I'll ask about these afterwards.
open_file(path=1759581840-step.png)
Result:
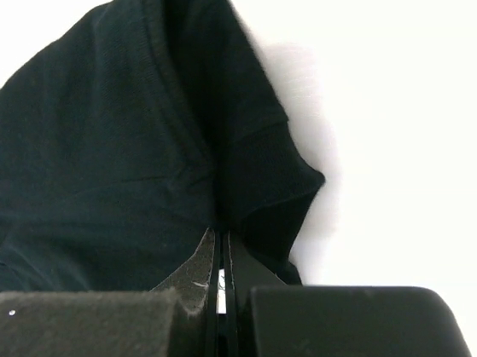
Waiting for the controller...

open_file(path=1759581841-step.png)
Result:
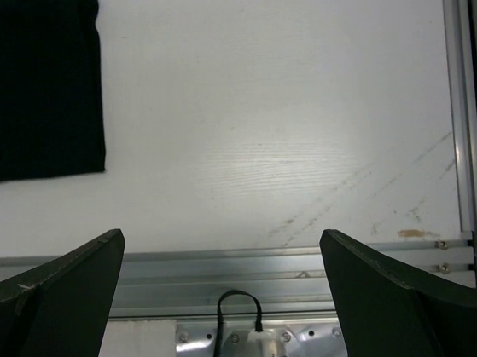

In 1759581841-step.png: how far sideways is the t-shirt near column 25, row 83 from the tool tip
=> left 24.5 centimeters
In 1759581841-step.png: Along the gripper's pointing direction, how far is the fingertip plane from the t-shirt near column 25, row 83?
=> 29.4 centimeters
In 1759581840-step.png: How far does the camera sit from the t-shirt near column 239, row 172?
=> 14.6 centimeters
